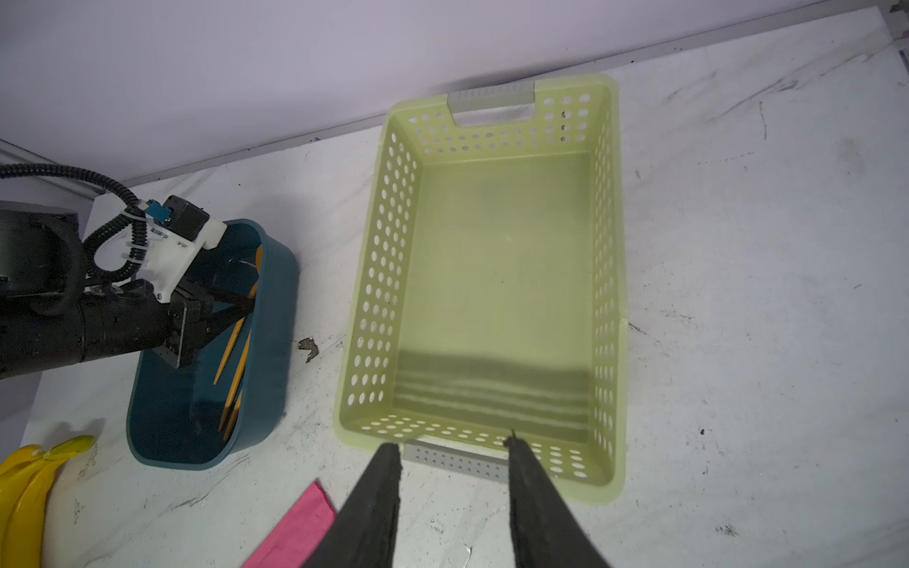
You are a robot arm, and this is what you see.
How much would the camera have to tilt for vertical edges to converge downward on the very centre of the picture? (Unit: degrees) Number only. 21
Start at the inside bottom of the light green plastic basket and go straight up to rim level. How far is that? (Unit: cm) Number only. 8.0
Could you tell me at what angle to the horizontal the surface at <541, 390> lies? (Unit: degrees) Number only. 1
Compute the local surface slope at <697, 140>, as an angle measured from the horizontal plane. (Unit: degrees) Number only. 0
